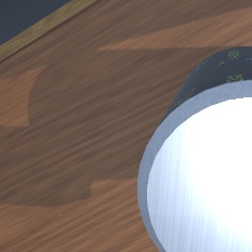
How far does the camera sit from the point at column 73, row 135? 24.8 centimetres or so.
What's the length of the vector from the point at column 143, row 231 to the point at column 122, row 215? That's roughly 1.7 centimetres.
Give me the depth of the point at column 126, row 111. About 23.5 centimetres from the camera.
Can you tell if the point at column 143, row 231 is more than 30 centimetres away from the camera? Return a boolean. False
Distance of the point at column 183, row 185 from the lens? 11.9 centimetres.
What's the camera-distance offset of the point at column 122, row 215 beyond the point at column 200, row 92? Something like 14.1 centimetres.
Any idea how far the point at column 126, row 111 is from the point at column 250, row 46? Around 8.1 centimetres, point to point.
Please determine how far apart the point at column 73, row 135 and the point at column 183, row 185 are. About 13.8 centimetres apart.
